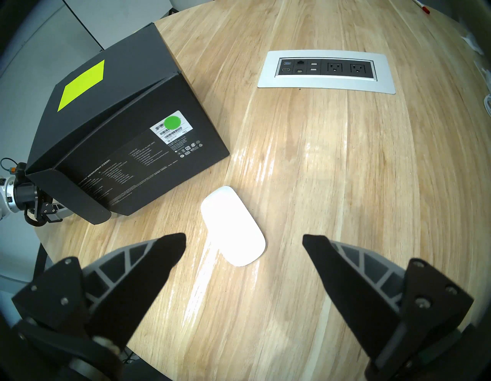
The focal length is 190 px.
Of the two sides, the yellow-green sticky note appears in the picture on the left.
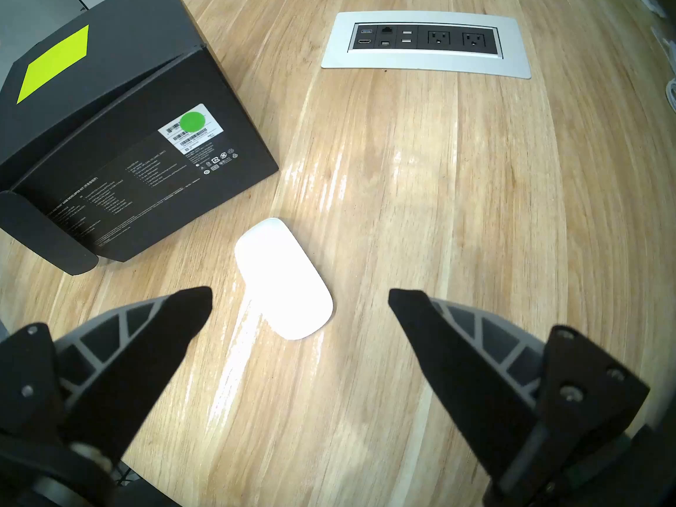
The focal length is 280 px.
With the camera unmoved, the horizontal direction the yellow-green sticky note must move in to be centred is right.
